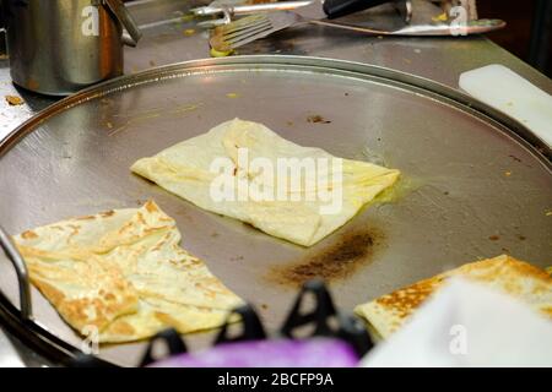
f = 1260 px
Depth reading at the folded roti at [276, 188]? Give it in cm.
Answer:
93.6
